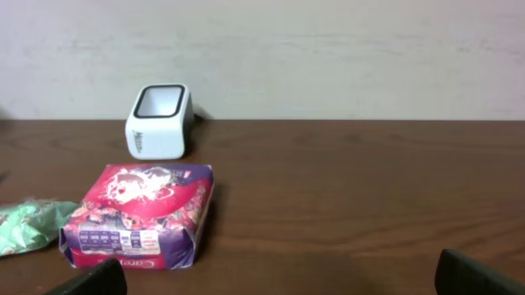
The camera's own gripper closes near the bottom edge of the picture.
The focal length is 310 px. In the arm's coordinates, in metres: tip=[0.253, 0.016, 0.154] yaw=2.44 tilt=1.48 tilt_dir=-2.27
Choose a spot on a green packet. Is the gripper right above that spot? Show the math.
Green packet: at (13, 229)
Spot straight below the gripper: below the image
Gap right in the image ≈ -0.263 m
Gap up in the image ≈ 0.168 m
Image right, in the arm's axes = (cos(yaw), sin(yaw)) = (cos(2.44), sin(2.44)) = (-0.764, 0.645)
Image up, in the arm's axes = (-sin(yaw), cos(yaw)) = (-0.645, -0.764)
Move = gap right * image right + gap up * image up = -0.263 * (-0.764, 0.645) + 0.168 * (-0.645, -0.764) = (0.093, -0.298) m
New position = tip + move = (0.253, 0.016) + (0.093, -0.298) = (0.346, -0.282) m
Distance to move = sqrt(0.093^2 + (-0.298)^2) = 0.312 m
Lined up (within 0.02 m)? 0.312 >= 0.02, so no
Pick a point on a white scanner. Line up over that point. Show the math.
White scanner: at (159, 121)
Spot straight below the gripper: below the image
Gap right in the image ≈ -0.175 m
Gap up in the image ≈ 0.367 m
Image right, in the arm's axes = (cos(yaw), sin(yaw)) = (cos(2.44), sin(2.44)) = (-0.764, 0.645)
Image up, in the arm's axes = (-sin(yaw), cos(yaw)) = (-0.645, -0.764)
Move = gap right * image right + gap up * image up = -0.175 * (-0.764, 0.645) + 0.367 * (-0.645, -0.764) = (-0.103, -0.393) m
New position = tip + move = (0.253, 0.016) + (-0.103, -0.393) = (0.150, -0.377) m
Distance to move = sqrt((-0.103)^2 + (-0.393)^2) = 0.406 m
Lined up before the move (within 0.02 m)? 0.406 >= 0.02, so no
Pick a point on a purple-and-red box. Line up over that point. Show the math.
Purple-and-red box: at (141, 217)
Spot straight below the gripper: below the image
Gap right in the image ≈ -0.126 m
Gap up in the image ≈ 0.159 m
Image right, in the arm's axes = (cos(yaw), sin(yaw)) = (cos(2.44), sin(2.44)) = (-0.764, 0.645)
Image up, in the arm's axes = (-sin(yaw), cos(yaw)) = (-0.645, -0.764)
Move = gap right * image right + gap up * image up = -0.126 * (-0.764, 0.645) + 0.159 * (-0.645, -0.764) = (-0.006, -0.203) m
New position = tip + move = (0.253, 0.016) + (-0.006, -0.203) = (0.247, -0.187) m
Distance to move = sqrt((-0.006)^2 + (-0.203)^2) = 0.203 m
Lined up before the move (within 0.02 m)? 0.203 >= 0.02, so no
